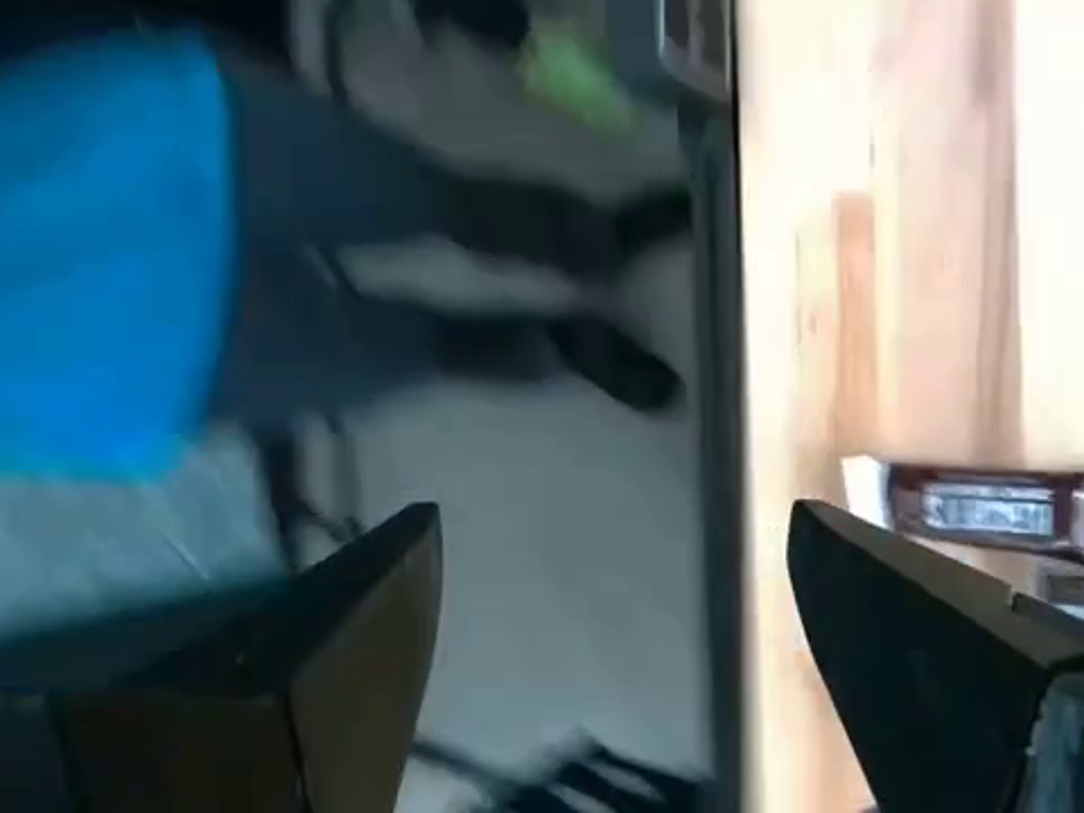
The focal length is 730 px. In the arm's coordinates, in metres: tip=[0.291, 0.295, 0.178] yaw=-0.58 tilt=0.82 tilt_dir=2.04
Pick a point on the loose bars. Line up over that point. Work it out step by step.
Loose bars: pixel (994, 506)
Going straight down, the gripper lands at: (954, 471)
Error right in the image: about 0.012 m
Error up in the image: about -0.011 m
Image right, in the arm's axes = (cos(yaw), sin(yaw)) = (cos(-0.58), sin(-0.58)) = (0.836, -0.548)
Image up, in the arm's axes = (-sin(yaw), cos(yaw)) = (0.548, 0.836)
Move = error right * image right + error up * image up = 0.012 * (0.836, -0.548) + (-0.011) * (0.548, 0.836) = (0.004, -0.016) m
New position = tip + move = (0.291, 0.295) + (0.004, -0.016) = (0.295, 0.279) m
Distance to move = sqrt(0.004^2 + (-0.016)^2) = 0.016 m
Lined up before moving (within 0.02 m)? 0.016 < 0.02, so yes
